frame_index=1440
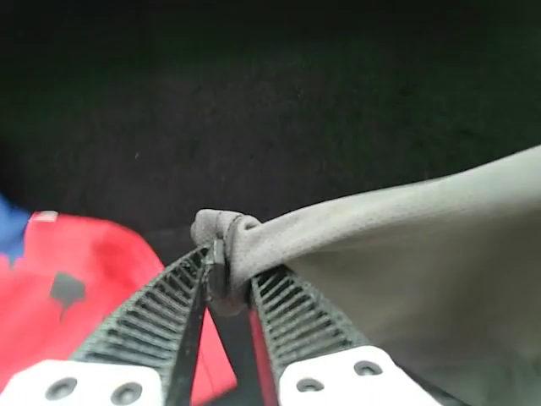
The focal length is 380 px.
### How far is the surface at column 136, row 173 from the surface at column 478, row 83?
Approximately 11.7 in.

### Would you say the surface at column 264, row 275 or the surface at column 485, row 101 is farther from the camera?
The surface at column 485, row 101.

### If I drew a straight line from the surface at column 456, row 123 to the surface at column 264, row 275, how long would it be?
Approximately 10.5 in.

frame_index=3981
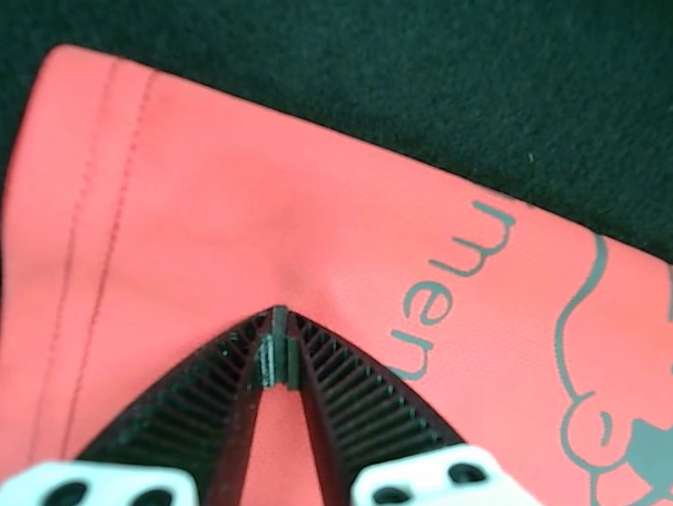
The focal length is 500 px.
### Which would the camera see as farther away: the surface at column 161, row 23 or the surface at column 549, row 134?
The surface at column 549, row 134.

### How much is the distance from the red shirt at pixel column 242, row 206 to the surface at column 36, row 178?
Approximately 1.9 in.

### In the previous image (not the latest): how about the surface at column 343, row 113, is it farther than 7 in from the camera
Yep.

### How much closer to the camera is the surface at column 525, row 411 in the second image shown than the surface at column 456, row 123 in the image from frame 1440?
6.3 in.

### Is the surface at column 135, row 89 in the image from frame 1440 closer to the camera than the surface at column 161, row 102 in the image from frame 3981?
Nope.

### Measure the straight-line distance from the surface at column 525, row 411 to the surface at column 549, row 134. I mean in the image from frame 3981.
Approximately 3.3 in.

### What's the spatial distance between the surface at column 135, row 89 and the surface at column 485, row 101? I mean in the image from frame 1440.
Approximately 11.8 in.

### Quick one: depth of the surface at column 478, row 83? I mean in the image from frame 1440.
Approximately 12.5 in.

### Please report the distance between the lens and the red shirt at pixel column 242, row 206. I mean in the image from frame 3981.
Approximately 5.0 in.

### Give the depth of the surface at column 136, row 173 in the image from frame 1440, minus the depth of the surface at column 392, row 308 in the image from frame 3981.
7.8 in.

